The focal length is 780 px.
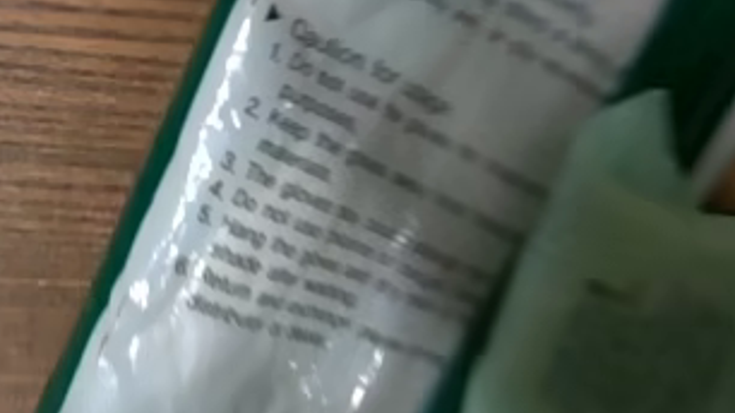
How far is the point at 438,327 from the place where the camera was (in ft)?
0.380

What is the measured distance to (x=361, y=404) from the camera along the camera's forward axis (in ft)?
0.377

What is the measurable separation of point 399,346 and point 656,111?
49 mm

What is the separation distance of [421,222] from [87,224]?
0.047 m

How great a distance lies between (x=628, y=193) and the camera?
4.27 inches

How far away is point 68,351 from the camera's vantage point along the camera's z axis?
109 mm

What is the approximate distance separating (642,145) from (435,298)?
0.116 ft

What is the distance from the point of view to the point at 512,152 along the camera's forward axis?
114 millimetres

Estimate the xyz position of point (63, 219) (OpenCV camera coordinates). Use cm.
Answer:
(-4.3, 0.2, 10.6)

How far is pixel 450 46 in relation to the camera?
0.107 meters

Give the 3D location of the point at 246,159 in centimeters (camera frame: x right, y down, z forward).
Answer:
(-1.7, -0.6, 10.7)

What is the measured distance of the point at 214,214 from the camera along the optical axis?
0.108 m

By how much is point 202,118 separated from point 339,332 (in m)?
0.036

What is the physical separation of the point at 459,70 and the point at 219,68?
0.032 metres

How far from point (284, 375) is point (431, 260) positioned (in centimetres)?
2.7

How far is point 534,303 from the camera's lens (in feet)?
0.356

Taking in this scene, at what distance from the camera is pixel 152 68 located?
10.5 cm

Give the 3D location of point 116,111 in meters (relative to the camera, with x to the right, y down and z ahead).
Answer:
(-0.035, -0.013, 0.105)
